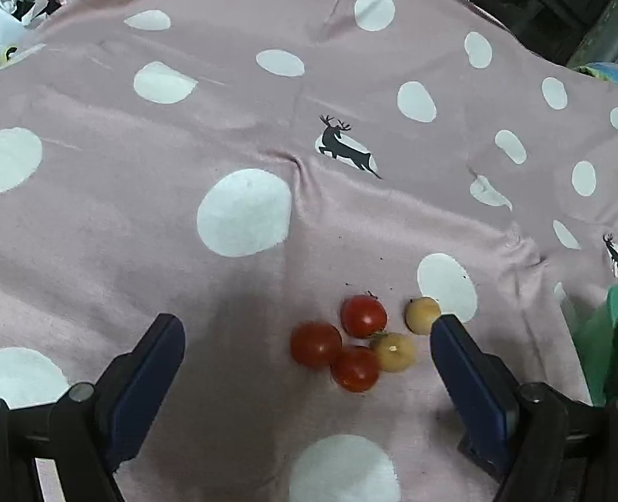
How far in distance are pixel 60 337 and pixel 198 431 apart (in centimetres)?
8.7

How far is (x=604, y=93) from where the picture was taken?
52.5 cm

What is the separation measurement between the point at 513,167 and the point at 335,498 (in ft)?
1.747

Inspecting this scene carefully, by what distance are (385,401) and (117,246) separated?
7.52 inches

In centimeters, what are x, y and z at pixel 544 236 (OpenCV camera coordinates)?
(33.2, -1.5, 42.7)

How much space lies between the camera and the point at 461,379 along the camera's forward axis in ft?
0.287

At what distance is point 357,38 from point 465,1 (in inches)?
9.60

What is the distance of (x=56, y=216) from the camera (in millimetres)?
189

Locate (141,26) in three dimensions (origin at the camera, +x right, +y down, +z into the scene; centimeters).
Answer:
(-22.7, -29.6, 37.2)

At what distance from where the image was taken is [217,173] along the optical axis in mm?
246

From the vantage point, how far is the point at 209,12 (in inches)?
16.49

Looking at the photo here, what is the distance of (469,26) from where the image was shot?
1.599 feet

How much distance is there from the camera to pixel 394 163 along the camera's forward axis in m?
0.381

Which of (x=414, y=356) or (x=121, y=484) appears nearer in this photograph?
(x=121, y=484)

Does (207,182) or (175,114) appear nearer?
(207,182)

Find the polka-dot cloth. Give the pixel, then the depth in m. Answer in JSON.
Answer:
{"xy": [89, 204], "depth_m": 0.205}

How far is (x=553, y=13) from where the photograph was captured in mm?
952

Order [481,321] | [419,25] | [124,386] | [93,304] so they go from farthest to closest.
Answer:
[419,25] > [481,321] > [93,304] > [124,386]
